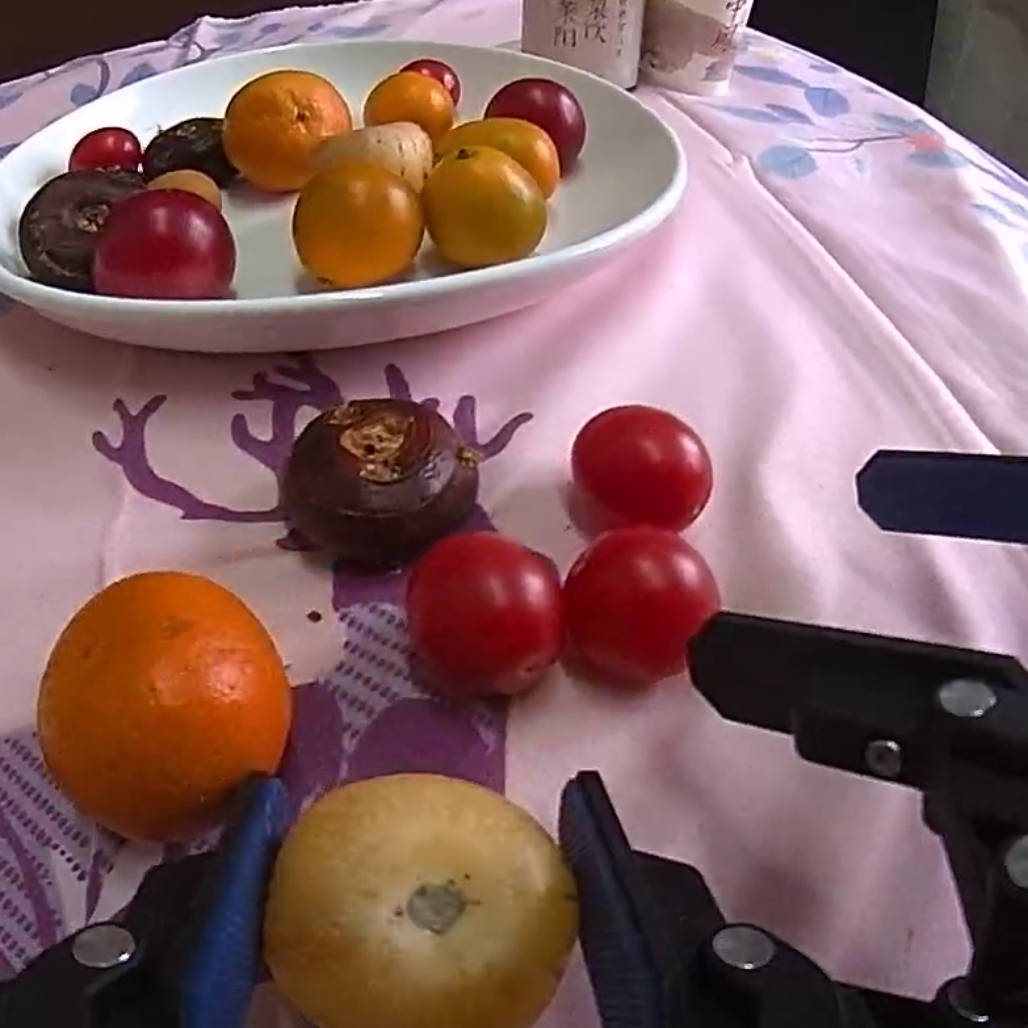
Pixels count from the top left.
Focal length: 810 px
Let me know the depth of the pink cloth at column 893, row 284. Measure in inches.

It's about 9.7 in away.

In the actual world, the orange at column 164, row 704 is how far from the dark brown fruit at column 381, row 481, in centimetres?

Around 6.8 cm.

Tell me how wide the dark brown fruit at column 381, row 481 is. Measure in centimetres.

Just about 4.2 cm.

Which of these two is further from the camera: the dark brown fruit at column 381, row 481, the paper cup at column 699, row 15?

The paper cup is the more distant one.

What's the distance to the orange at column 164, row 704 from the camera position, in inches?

Approximately 4.5 in.

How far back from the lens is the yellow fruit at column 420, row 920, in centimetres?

Depth: 9.5 cm.

